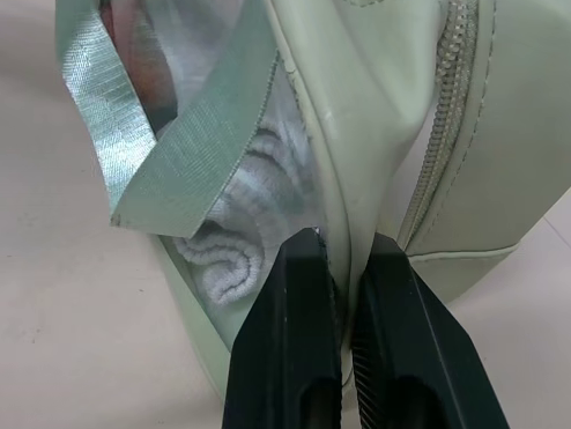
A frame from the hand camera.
Query: How far from the camera would you say pixel (561, 84) is?
Result: That's 90mm.
Query: Assess if pixel (410, 76) is at a larger distance from the camera than pixel (99, 249).
Result: No.
Query: What distance is there between pixel (118, 96) and pixel (209, 206)?
Result: Roughly 66mm in a straight line.
Query: Depth of pixel (139, 407) minus depth of pixel (173, 185)?
Result: by 42mm
Query: i need the depth for pixel (209, 206)
Result: 126mm from the camera.
Query: Along the viewing direction, how far away is pixel (118, 96)?
Result: It's about 161mm away.
